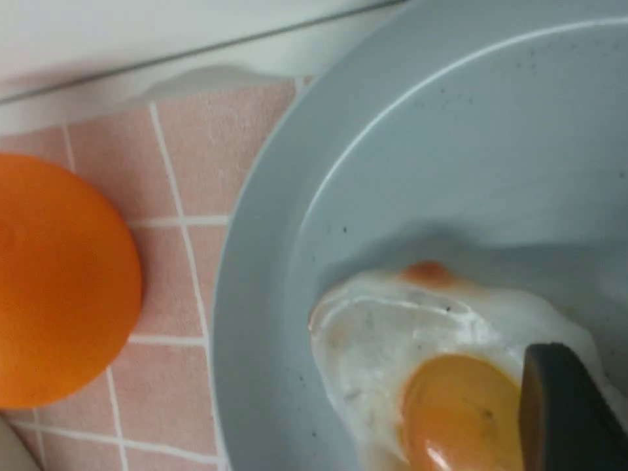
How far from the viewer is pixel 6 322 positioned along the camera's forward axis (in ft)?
0.56

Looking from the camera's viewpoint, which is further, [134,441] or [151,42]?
[134,441]

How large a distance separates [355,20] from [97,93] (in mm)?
99

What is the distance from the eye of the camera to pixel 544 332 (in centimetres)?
12.2

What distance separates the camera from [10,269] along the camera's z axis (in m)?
0.17

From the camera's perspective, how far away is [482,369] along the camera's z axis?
12.7 cm

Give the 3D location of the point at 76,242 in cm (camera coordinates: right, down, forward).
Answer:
(-6.9, 0.2, 18.2)

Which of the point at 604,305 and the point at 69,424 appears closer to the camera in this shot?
the point at 604,305

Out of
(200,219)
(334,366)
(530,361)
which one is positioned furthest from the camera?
(200,219)

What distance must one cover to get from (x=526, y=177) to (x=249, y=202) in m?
0.07

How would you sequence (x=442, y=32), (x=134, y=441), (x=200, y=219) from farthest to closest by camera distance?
(x=134, y=441) → (x=200, y=219) → (x=442, y=32)

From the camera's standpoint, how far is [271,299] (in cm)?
17.1

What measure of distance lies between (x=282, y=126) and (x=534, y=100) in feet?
0.19

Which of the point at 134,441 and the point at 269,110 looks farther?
the point at 134,441

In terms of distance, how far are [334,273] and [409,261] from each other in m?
0.02

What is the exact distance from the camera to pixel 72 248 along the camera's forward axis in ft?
0.59

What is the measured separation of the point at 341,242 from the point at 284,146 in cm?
3.1

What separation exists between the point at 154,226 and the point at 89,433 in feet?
0.31

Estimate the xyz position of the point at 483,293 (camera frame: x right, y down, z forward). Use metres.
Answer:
(0.038, 0.013, 0.131)

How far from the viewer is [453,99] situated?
0.14m

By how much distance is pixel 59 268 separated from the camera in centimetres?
17.5

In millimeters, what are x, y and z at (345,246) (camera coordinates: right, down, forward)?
(8, 3, 161)

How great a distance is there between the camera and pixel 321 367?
15.4cm
